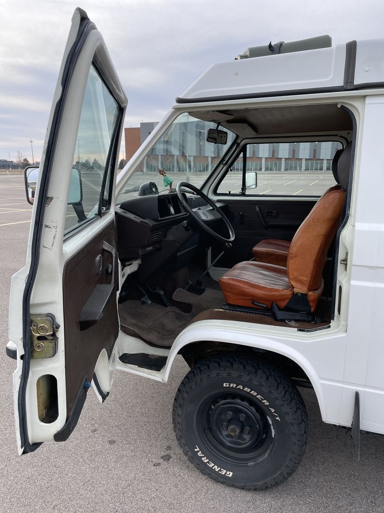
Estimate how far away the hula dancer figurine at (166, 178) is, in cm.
317.0
